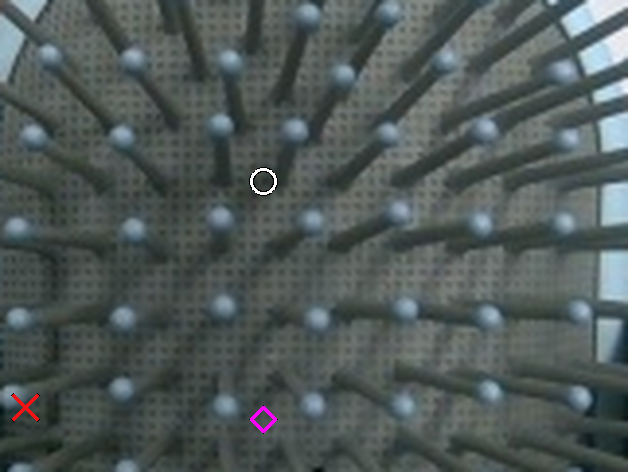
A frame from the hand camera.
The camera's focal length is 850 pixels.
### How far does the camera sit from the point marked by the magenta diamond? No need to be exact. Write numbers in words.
eighty-three millimetres

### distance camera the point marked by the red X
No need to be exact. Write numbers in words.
eighty millimetres

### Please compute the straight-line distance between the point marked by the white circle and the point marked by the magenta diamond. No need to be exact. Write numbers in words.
twenty-three millimetres

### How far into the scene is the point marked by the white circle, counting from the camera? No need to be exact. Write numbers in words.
eighty-four millimetres

